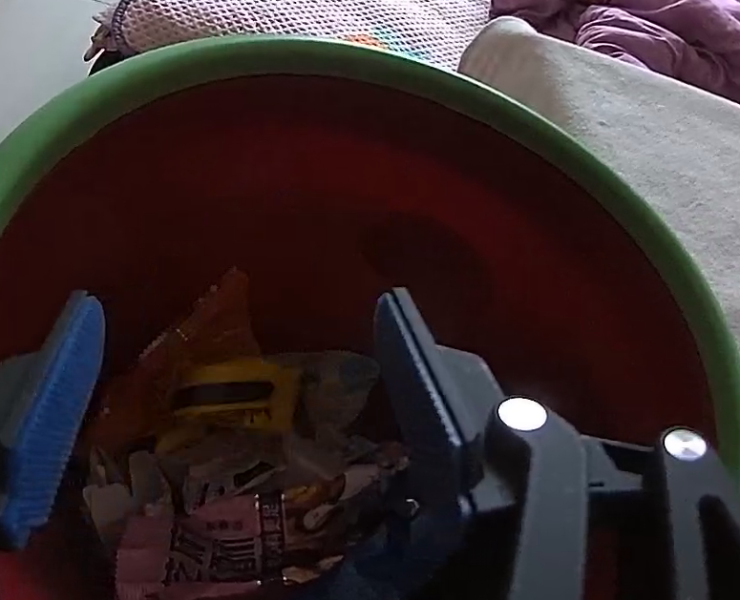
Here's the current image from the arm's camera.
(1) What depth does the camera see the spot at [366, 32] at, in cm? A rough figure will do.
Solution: approx. 80 cm
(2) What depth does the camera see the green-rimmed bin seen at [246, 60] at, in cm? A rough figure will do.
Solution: approx. 17 cm
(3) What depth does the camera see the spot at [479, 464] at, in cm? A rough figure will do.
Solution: approx. 8 cm
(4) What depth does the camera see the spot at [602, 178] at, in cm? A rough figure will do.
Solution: approx. 19 cm
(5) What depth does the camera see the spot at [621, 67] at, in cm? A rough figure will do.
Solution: approx. 34 cm
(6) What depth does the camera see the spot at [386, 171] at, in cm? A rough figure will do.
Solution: approx. 22 cm
